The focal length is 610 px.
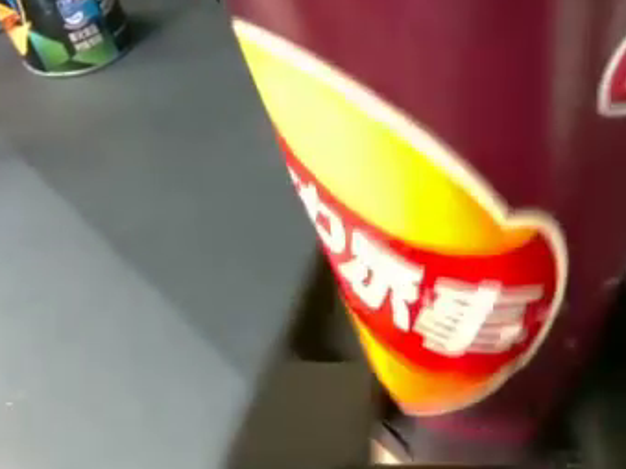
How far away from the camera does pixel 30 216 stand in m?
0.30

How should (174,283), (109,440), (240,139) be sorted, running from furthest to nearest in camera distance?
(240,139) > (174,283) > (109,440)

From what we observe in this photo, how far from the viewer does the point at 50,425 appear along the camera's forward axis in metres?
0.23

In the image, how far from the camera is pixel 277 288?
25.6 centimetres

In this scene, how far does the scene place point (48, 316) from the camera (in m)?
0.26

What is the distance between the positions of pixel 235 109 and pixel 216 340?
14.6 centimetres

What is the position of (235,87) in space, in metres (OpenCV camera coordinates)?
(-0.043, -0.085, 0.354)

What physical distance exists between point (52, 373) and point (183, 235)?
0.245 feet

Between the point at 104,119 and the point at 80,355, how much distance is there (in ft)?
0.49

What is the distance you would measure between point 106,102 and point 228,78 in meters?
0.07

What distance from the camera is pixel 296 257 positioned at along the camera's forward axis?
266 millimetres

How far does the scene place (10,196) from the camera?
1.030 feet

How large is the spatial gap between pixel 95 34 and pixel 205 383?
0.23 metres

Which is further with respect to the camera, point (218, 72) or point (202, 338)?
point (218, 72)

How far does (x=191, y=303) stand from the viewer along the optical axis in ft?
0.84

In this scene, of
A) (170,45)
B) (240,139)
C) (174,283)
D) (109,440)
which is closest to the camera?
(109,440)

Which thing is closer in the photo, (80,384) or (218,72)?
(80,384)

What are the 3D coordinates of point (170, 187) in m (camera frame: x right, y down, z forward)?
(-0.067, -0.023, 0.305)

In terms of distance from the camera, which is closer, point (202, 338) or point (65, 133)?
point (202, 338)

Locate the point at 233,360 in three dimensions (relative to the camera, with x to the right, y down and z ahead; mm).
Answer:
(-28, 48, 237)

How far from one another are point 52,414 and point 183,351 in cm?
4.8

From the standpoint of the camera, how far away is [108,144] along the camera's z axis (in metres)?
0.33

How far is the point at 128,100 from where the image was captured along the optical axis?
1.166ft
